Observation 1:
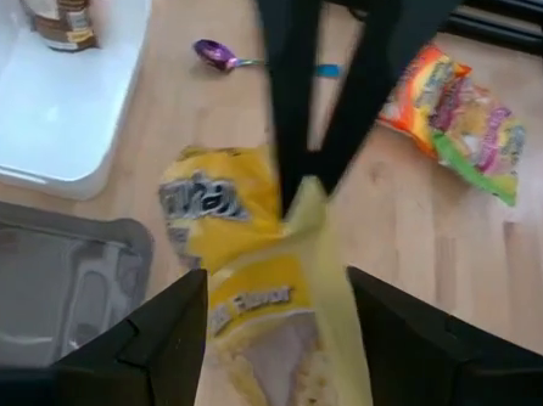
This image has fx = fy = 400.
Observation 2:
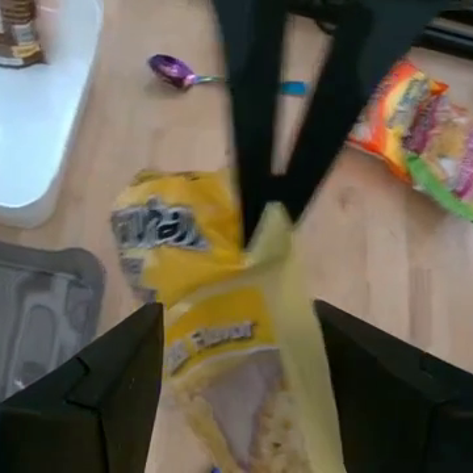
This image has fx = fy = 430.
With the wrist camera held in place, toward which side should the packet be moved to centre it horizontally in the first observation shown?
Left

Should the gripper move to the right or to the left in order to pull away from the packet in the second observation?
Left

